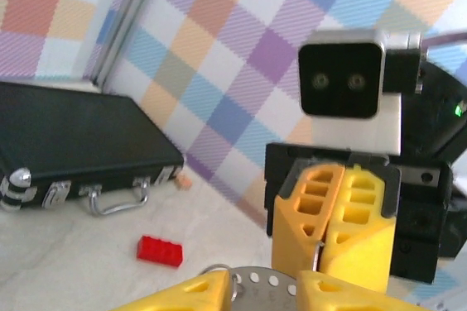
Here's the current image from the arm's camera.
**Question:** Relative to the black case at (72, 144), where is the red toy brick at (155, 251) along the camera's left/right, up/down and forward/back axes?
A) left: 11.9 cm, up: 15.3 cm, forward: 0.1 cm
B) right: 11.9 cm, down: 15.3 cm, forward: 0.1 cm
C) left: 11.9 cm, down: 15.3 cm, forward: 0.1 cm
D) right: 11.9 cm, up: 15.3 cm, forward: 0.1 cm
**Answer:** B

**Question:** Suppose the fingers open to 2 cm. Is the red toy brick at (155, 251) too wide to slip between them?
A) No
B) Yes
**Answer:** B

